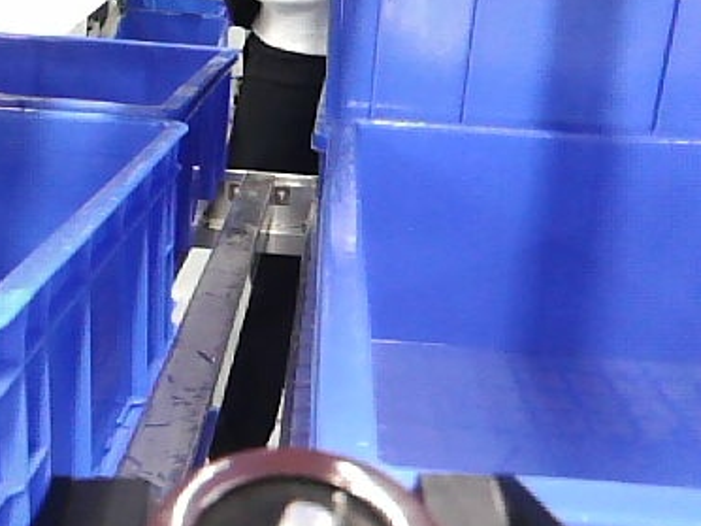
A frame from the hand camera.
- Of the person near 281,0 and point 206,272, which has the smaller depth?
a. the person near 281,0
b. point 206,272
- b.
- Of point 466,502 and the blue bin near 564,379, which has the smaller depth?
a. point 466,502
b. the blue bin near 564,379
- a.
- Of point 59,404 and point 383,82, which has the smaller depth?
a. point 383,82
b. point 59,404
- b.
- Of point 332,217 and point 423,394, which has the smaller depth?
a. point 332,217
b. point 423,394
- a.
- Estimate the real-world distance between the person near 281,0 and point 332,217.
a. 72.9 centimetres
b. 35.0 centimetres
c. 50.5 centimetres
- a.
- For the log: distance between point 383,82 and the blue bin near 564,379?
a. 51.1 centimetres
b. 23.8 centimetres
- b.
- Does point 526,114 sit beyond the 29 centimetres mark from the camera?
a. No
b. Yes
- b.
